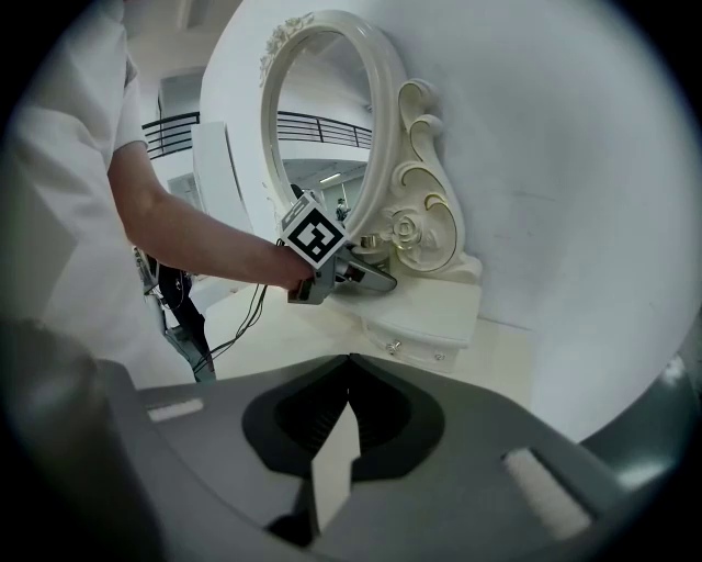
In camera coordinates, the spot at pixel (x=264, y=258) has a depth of 9 in.
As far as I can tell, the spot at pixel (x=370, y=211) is 12 in from the camera.
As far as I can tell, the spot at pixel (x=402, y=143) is 8 in from the camera.
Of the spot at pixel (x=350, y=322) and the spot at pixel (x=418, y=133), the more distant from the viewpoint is the spot at pixel (x=350, y=322).
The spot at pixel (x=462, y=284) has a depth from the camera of 10 in.
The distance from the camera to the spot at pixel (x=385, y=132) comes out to 8 in.
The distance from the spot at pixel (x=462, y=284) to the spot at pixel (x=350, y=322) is 10 in.
